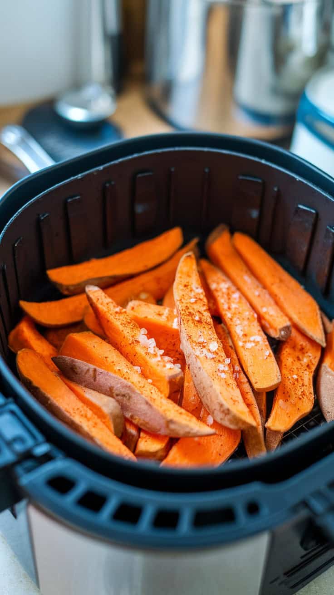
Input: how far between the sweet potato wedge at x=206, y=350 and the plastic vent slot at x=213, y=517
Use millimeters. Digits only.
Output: 109
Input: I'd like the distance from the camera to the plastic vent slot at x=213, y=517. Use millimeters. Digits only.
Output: 442
